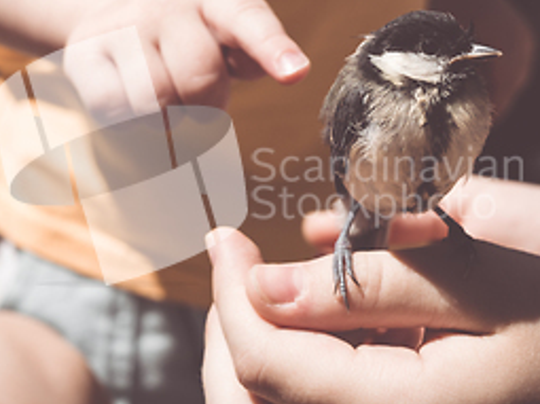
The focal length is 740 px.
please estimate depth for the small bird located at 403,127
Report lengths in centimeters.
about 21.5cm

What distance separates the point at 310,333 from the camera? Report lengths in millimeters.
about 243mm

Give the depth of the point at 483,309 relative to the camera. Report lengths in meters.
about 0.241m

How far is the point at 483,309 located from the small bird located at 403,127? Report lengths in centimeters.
about 7.1cm

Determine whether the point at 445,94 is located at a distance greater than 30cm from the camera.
no

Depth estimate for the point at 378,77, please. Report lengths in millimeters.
about 219mm

